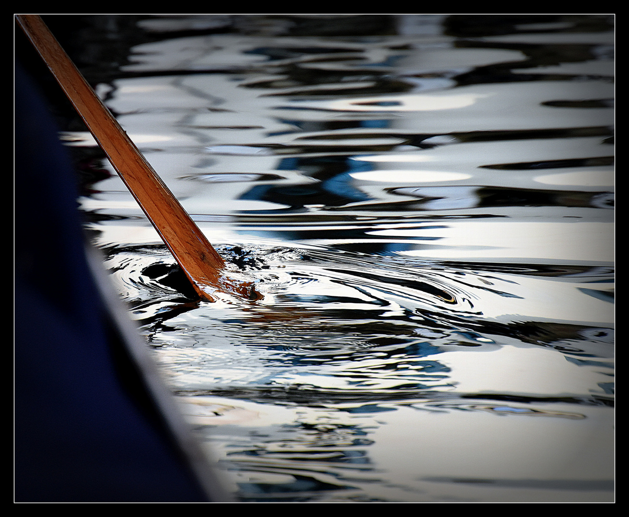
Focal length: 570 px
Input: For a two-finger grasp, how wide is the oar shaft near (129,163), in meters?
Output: Approximately 0.07 m.
